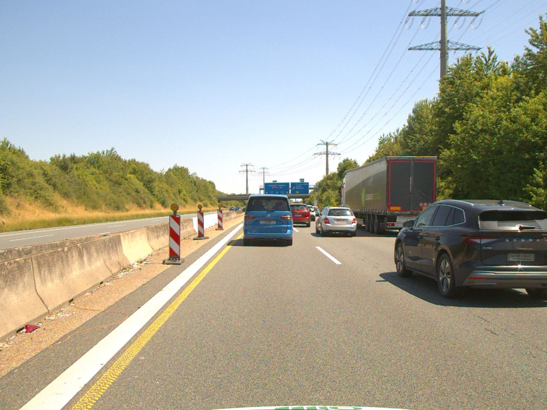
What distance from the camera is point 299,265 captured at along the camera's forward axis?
46.3ft

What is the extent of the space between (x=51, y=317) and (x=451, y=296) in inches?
238

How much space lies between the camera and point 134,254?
47.2 ft

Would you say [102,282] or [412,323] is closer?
[412,323]

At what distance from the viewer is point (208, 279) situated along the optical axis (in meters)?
11.2

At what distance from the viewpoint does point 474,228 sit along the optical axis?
27.9 ft

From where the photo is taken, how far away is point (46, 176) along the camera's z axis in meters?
75.2

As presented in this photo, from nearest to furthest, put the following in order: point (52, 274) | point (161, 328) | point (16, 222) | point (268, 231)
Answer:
point (161, 328)
point (52, 274)
point (268, 231)
point (16, 222)

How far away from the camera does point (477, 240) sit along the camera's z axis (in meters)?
8.46

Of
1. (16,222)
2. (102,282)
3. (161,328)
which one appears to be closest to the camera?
(161,328)

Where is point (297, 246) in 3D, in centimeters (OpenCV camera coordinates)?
(90, 145, 2026)

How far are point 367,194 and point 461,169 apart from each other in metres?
11.5

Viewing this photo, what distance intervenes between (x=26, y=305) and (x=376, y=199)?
24.7 m

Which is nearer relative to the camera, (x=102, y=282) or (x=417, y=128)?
(x=102, y=282)

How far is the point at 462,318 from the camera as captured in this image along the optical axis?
7.49 m

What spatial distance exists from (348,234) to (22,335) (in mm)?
23149

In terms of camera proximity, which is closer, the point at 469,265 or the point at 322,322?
the point at 322,322

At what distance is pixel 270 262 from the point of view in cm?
1441

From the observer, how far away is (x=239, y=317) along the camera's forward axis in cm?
757

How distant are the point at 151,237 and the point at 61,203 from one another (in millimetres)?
57692

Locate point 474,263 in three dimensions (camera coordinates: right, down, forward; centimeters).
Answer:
(309, 85, 839)

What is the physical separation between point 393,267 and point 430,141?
181ft

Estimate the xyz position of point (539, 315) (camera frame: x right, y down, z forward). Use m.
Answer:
(3.71, 1.48, 7.61)
